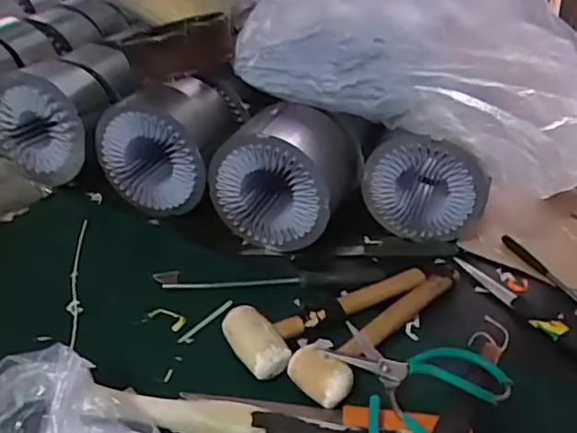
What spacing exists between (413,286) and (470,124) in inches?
7.66

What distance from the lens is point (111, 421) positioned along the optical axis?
48.2 centimetres

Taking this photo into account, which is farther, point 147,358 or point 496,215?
point 496,215

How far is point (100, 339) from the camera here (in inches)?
23.94

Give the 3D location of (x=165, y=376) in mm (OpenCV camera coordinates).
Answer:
(-120, 156, 574)

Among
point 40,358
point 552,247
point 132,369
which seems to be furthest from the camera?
point 552,247

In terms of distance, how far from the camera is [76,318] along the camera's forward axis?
626 mm

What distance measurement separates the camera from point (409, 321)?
0.651 meters

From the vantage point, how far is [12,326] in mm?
603

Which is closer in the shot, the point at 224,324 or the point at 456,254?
the point at 224,324

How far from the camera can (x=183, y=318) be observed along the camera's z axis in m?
0.630

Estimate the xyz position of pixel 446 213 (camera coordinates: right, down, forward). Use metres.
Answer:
(0.204, -0.004, 0.759)

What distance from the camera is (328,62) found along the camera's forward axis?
2.474ft

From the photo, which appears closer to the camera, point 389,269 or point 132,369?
point 132,369

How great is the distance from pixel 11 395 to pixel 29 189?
373 mm

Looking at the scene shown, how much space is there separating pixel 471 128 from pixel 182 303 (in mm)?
370

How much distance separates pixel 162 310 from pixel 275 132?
0.876 feet

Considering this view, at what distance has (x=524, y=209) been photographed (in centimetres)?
82.2

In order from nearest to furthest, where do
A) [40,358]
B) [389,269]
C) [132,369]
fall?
[40,358], [132,369], [389,269]

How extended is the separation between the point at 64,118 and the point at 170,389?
0.388 meters

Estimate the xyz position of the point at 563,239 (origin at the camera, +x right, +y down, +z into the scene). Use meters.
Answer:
(0.381, 0.031, 0.814)

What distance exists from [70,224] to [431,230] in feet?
1.536

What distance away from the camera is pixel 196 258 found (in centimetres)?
71.6
